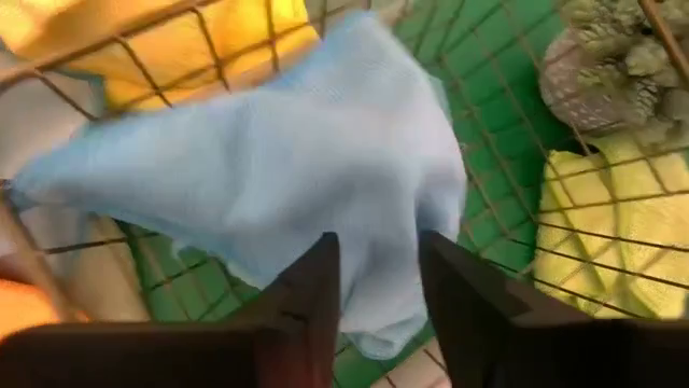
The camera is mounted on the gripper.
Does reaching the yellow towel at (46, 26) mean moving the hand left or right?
left
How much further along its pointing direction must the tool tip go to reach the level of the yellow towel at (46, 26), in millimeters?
89 mm
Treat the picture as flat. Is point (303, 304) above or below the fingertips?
below
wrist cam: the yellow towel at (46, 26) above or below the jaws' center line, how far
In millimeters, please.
73 mm up
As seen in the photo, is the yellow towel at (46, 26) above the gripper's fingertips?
yes
